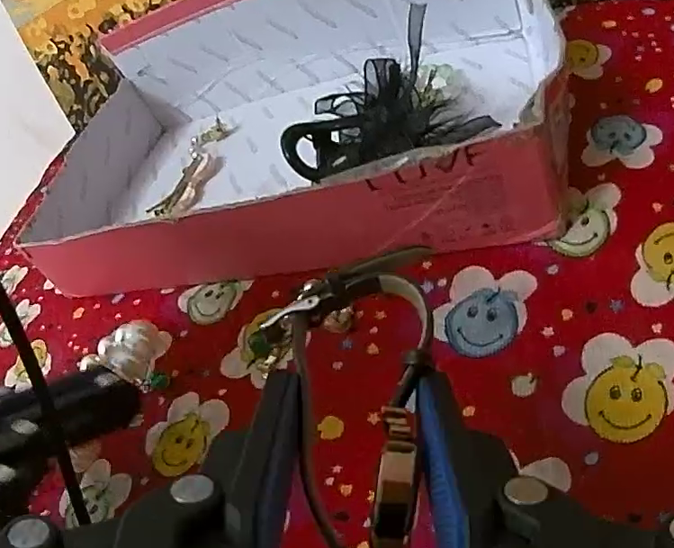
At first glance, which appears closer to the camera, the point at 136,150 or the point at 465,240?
the point at 465,240

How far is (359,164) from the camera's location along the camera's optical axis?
0.215m

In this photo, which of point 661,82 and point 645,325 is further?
point 661,82

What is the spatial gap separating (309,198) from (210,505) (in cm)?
13.6

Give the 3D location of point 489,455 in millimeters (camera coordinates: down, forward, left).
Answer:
(31, 88, -26)

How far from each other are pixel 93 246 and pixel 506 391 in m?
0.196

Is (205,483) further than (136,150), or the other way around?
(136,150)

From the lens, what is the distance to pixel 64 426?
16.4cm

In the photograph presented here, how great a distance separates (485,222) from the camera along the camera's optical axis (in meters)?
0.197

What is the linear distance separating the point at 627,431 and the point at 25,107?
63.3 cm

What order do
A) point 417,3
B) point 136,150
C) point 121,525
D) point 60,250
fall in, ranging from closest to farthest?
point 121,525, point 60,250, point 417,3, point 136,150

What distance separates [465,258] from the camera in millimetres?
210

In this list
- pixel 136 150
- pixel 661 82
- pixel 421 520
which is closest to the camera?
pixel 421 520

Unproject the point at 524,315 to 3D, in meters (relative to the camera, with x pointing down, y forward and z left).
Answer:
(0.015, 0.184, -0.065)

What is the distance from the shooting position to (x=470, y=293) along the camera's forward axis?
7.86 inches

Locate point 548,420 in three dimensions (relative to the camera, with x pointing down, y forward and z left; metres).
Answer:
(0.046, 0.157, -0.064)

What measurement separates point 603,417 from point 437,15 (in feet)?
0.801

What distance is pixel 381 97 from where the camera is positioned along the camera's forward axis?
0.224 metres

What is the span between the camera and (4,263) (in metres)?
0.379

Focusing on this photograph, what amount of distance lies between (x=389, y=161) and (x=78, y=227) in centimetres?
22.8

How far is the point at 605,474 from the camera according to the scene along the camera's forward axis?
5.45 inches

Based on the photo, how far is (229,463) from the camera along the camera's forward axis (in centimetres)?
8.8

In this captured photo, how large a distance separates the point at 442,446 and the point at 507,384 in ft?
0.292
